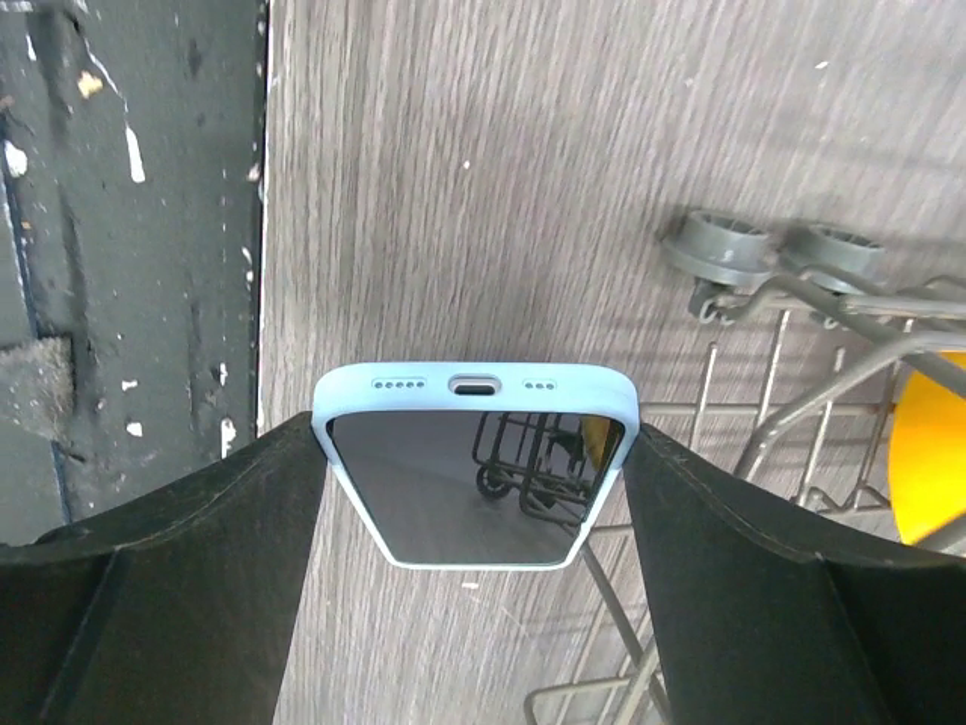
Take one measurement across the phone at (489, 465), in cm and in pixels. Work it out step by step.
Actual size ≈ 7.1 cm
Opposite edges: (332, 465), (621, 465)
Size in pixels = 621 - 332 = 289 px
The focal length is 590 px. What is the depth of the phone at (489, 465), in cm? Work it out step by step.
Distance = focal length · actual size / size in pixels = 590 · 7.1 / 289 = 14.5 cm
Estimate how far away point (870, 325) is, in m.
0.14
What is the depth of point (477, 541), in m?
0.18
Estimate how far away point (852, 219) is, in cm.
23.2
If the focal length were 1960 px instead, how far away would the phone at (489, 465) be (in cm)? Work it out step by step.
Distance = focal length · actual size / size in pixels = 1960 · 7.1 / 289 = 48.2 cm
